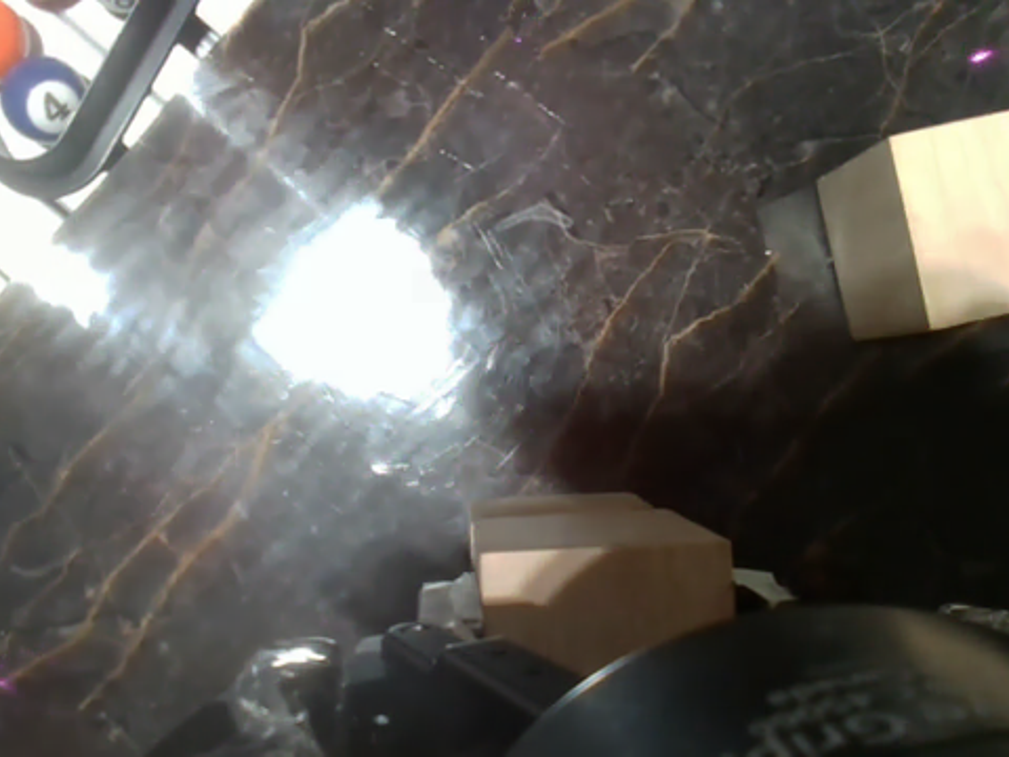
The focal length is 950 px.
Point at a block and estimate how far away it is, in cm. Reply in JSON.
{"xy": [955, 200], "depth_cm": 24.1}
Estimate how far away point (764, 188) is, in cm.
29.0
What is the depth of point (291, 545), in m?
0.293
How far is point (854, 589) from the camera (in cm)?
29.1
